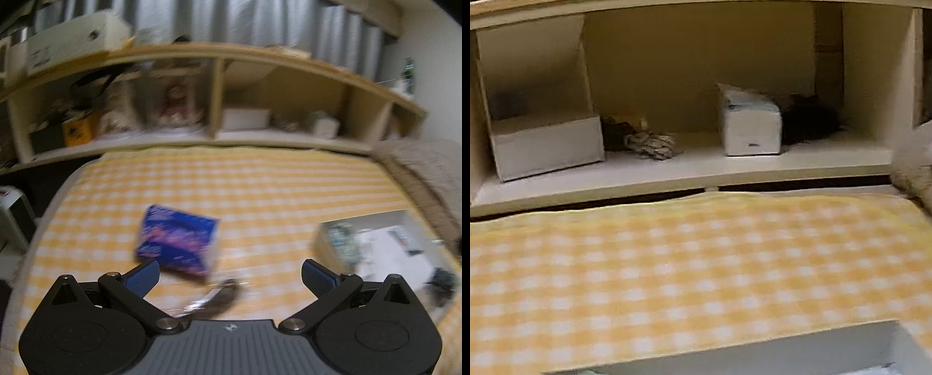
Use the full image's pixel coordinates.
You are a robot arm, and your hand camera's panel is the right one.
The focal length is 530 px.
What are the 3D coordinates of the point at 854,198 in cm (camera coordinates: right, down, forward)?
(21.9, 1.0, 72.2)

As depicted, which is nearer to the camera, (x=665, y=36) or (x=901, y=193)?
(x=901, y=193)

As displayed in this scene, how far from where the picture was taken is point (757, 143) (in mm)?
821

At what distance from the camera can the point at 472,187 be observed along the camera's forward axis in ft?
2.318

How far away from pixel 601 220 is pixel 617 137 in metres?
0.234

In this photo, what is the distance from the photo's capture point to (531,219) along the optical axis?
68.1 cm

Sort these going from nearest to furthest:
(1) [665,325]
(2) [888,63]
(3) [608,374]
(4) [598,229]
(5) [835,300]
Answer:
(3) [608,374] → (1) [665,325] → (5) [835,300] → (4) [598,229] → (2) [888,63]

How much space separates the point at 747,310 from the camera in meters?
0.517

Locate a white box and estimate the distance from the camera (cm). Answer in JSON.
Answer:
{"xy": [906, 339], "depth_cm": 41.8}

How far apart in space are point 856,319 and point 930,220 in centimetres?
25.7

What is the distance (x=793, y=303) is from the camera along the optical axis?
527mm

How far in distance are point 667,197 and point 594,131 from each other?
16.5cm

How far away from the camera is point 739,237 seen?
0.640 m

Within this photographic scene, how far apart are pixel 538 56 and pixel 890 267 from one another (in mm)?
584

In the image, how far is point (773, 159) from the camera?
818mm

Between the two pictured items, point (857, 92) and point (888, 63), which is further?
point (857, 92)

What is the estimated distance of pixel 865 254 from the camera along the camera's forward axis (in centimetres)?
60.8

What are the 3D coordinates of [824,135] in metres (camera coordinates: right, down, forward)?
(0.224, -0.097, 0.927)
